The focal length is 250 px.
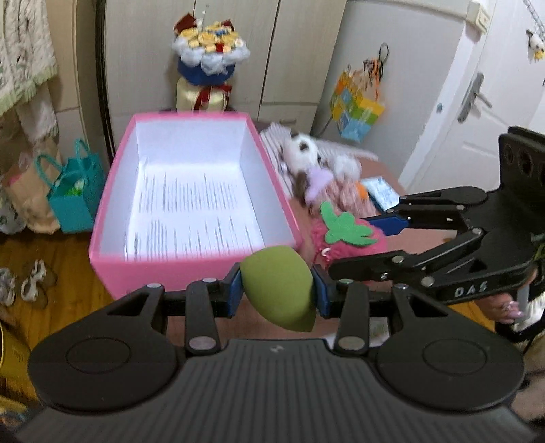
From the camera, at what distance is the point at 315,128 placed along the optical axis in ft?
4.62

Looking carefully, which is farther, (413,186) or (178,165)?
(413,186)

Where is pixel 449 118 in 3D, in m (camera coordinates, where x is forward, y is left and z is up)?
(0.726, -0.639, 0.338)

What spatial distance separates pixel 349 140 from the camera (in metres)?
1.13

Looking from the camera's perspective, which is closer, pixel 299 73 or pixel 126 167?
pixel 126 167

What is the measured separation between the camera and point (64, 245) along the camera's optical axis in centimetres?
92.5

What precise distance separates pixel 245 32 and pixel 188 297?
1104 mm

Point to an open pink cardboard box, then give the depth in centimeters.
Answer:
[191,273], 22.0 centimeters

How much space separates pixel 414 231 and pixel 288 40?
97.8cm

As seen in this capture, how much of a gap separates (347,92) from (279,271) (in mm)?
1013

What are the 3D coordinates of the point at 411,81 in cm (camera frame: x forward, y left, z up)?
(74.3, -49.6, 46.9)

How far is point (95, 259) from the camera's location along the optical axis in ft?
0.58

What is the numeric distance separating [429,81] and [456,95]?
0.12 metres

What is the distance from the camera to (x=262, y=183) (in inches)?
13.99

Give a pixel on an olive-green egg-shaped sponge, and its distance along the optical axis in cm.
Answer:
(279, 286), 12.7 cm

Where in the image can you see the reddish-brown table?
[402, 245]

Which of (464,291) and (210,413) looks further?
(464,291)

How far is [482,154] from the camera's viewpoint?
93.6cm

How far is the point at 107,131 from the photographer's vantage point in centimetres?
71.9

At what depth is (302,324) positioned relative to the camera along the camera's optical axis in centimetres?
12.1
